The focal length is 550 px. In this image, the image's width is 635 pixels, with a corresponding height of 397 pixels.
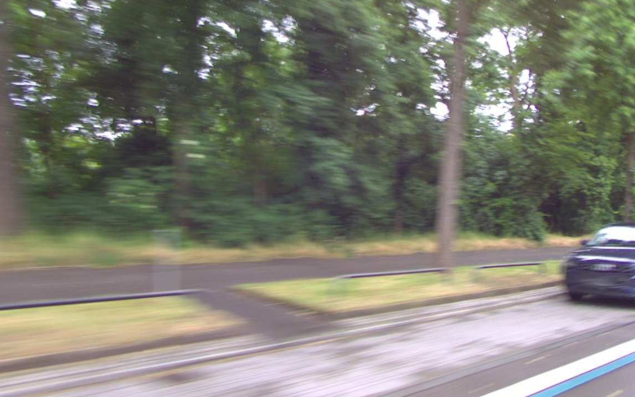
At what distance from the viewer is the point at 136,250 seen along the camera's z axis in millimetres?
11866

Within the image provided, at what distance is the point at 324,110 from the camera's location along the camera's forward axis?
50.3 feet

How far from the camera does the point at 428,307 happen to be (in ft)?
29.1

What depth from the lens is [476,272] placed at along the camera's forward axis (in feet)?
38.9

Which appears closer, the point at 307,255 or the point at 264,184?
the point at 307,255

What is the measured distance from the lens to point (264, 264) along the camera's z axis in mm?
12916

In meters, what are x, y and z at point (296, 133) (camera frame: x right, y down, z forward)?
(-0.57, -1.69, 14.84)

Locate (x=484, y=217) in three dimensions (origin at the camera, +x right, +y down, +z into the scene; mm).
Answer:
(7349, 815, 24513)

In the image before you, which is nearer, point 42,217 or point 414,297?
point 414,297

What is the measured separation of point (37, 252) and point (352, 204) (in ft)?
31.4

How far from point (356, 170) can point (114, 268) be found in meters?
8.12

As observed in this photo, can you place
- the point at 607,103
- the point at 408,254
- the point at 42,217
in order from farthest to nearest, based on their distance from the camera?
1. the point at 607,103
2. the point at 408,254
3. the point at 42,217

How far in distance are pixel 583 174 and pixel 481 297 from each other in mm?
22062

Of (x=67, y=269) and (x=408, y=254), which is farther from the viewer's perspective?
(x=408, y=254)

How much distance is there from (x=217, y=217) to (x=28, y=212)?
14.8 ft

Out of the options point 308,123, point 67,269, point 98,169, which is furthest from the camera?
point 98,169

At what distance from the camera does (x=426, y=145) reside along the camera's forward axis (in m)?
19.9

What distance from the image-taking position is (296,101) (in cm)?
1387

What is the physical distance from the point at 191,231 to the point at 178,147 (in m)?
2.12

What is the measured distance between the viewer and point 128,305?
699 centimetres

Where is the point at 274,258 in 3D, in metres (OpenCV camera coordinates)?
(-1.11, 1.48, 13.98)

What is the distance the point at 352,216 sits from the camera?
1731 cm

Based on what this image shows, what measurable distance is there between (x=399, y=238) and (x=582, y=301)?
882 centimetres
